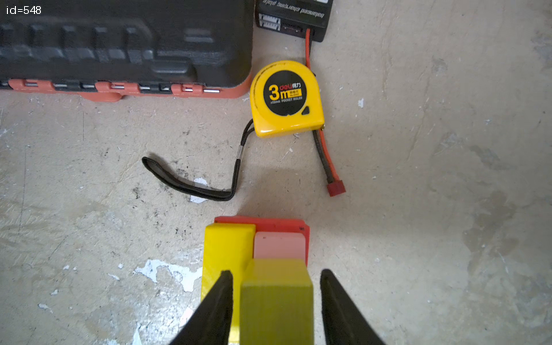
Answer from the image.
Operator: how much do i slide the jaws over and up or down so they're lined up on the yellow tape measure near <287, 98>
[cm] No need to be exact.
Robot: right: 1 centimeter, up: 7 centimeters
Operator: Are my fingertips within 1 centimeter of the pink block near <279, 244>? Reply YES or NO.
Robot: NO
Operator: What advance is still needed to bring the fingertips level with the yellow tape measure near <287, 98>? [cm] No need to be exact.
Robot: 10 centimeters
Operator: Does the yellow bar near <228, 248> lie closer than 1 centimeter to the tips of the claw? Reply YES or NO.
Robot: NO
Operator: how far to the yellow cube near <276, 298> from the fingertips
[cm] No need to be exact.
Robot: 2 centimeters
